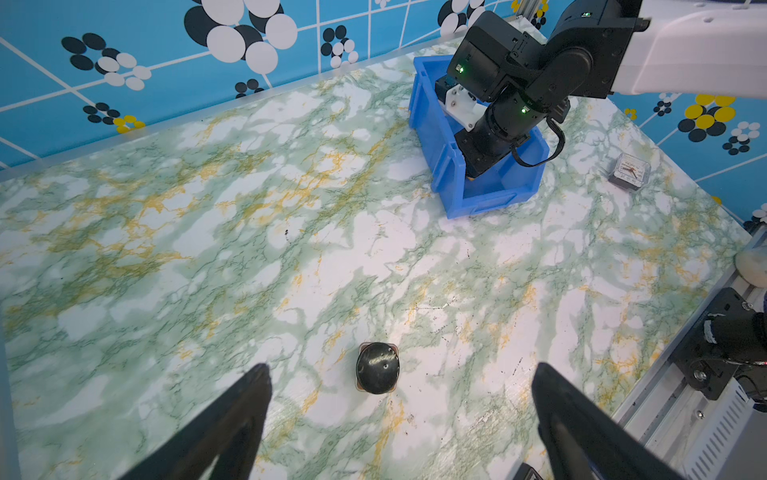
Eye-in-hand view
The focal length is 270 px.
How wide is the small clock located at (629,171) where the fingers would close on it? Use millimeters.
Approx. 64 millimeters

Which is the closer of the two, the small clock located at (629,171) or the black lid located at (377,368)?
The black lid

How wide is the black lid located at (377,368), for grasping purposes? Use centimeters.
Approx. 4.4 centimeters

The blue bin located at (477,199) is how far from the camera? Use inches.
Approx. 16.5 inches

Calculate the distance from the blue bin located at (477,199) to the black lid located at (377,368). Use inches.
Approx. 10.7 inches

